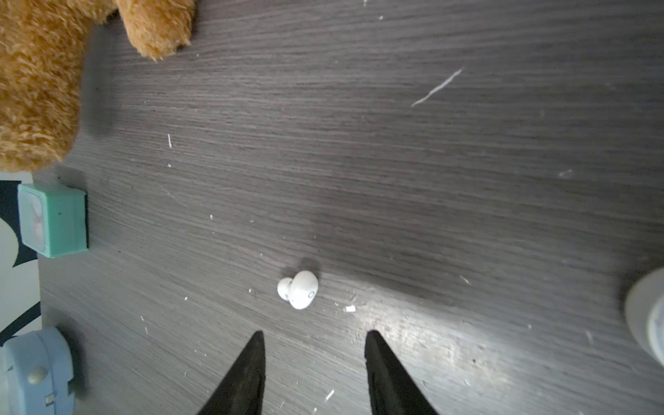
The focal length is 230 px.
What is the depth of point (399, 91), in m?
0.115
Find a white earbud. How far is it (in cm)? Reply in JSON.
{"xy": [298, 288], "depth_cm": 13.3}
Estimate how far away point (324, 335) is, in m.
0.144
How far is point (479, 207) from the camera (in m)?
0.107
